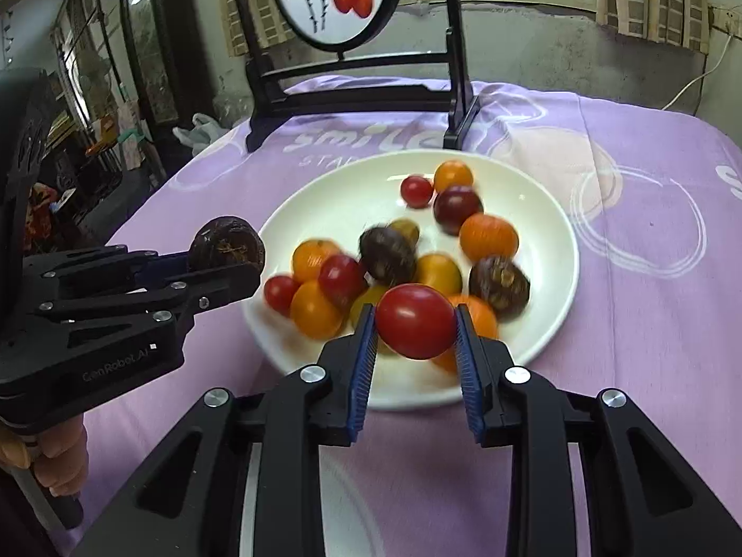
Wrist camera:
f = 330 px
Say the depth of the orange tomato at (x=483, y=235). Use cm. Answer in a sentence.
The orange tomato at (x=483, y=235) is at a depth of 22.6 centimetres.
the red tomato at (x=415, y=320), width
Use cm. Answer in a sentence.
A grasp on the red tomato at (x=415, y=320) requires a jaw opening of about 2.9 centimetres.
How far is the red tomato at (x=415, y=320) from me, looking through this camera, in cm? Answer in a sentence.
The camera is separated from the red tomato at (x=415, y=320) by 10.8 centimetres.
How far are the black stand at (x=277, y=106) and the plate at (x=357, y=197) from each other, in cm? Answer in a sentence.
The actual distance between the black stand at (x=277, y=106) and the plate at (x=357, y=197) is close to 31.9 centimetres.
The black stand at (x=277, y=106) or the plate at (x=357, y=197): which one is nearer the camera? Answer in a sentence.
In the depth comparison of the black stand at (x=277, y=106) and the plate at (x=357, y=197), the closer one is the plate.
